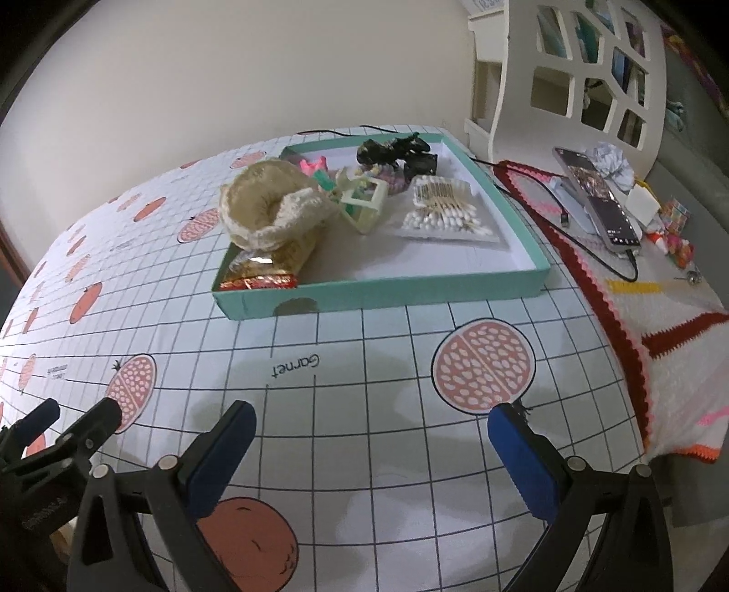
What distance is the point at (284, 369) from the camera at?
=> 164 mm
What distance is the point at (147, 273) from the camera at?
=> 237 mm
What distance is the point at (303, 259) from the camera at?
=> 183 mm
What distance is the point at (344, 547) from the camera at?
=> 102 mm
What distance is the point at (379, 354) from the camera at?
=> 167 mm
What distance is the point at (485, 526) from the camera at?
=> 103 mm
